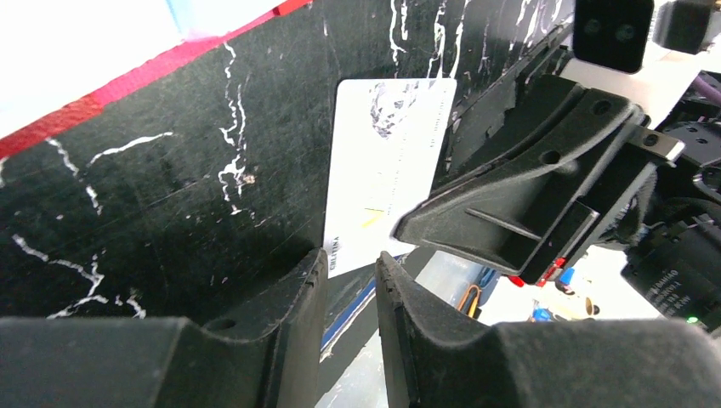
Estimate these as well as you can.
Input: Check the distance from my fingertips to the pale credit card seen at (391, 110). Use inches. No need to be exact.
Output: 2 in
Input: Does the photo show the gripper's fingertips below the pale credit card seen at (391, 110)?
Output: yes
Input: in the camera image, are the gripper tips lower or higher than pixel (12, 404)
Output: higher
